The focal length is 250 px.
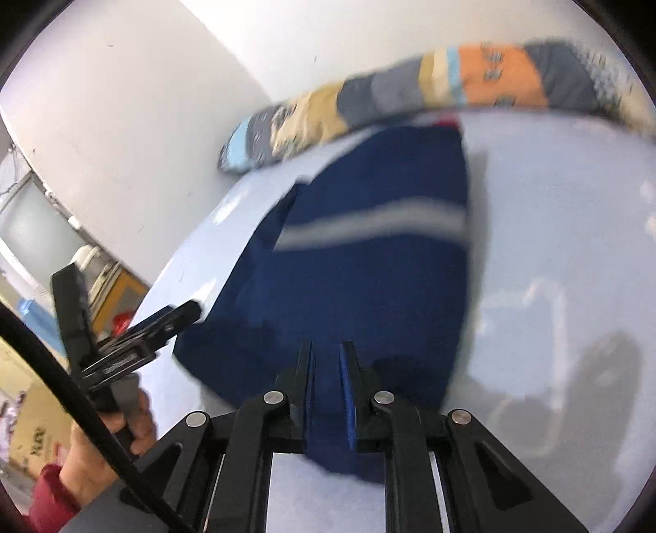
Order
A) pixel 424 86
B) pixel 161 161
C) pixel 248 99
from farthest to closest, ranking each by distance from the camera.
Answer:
pixel 248 99
pixel 161 161
pixel 424 86

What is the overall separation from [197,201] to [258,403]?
99.7 cm

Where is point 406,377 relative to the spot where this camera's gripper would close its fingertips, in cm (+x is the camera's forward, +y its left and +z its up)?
(1.9, -5.1, -2.5)

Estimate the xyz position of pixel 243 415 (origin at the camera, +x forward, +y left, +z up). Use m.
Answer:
(0.065, 0.024, -0.040)

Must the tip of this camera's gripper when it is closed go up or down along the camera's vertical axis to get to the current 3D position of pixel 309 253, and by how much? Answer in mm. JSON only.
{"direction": "up", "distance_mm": 65}

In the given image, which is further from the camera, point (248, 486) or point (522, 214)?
point (522, 214)

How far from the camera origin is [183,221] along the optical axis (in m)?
0.835

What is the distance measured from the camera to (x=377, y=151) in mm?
270

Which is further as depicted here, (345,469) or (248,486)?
(345,469)

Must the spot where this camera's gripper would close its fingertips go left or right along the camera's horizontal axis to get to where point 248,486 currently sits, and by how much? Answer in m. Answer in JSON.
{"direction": "left", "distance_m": 0.018}

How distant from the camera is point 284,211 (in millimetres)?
333

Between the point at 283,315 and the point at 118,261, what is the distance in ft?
2.732

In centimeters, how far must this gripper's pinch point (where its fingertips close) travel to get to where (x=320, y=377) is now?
5.8

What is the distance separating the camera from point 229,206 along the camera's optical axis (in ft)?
2.468

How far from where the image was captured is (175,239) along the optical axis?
819 millimetres

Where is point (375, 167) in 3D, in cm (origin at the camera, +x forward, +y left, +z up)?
(26.2, -5.7, 12.9)

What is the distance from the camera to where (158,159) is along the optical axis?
28.21 inches

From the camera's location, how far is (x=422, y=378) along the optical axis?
142mm

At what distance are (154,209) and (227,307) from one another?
0.745m

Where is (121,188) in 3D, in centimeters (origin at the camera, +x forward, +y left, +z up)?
(62.9, 72.2, 33.0)

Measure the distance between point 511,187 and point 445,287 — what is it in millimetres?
166

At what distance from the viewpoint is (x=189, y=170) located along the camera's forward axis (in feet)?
2.697

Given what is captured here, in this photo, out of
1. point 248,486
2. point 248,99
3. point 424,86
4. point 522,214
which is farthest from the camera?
point 248,99

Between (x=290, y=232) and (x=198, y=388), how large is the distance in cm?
22.5

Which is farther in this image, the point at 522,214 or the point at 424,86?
the point at 424,86

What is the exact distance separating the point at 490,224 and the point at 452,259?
0.246ft

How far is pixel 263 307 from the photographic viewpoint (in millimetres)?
250
